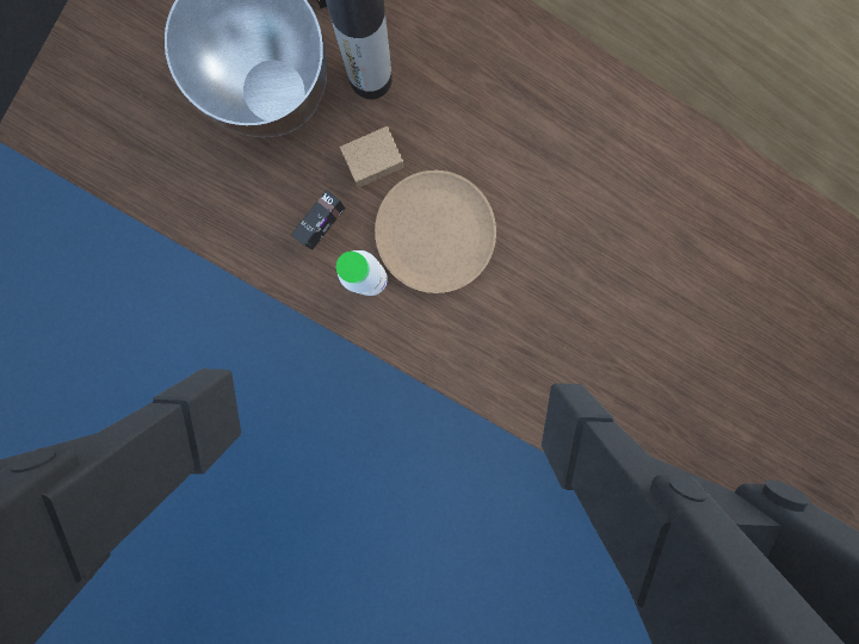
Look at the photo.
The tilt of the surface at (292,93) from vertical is 90 deg.
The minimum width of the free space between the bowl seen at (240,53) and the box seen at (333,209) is 2.9 inches.
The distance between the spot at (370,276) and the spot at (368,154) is 7.0 inches.
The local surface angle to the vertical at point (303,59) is 52 deg.
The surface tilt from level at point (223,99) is 43 deg.
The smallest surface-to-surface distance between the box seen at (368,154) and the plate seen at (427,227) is 0.7 inches.
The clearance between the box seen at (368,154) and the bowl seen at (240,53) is 1.7 inches.
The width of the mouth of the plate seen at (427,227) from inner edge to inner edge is 5.9 inches.
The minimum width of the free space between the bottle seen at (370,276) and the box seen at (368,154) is 3.8 inches.
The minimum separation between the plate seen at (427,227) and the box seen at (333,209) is 1.7 inches.
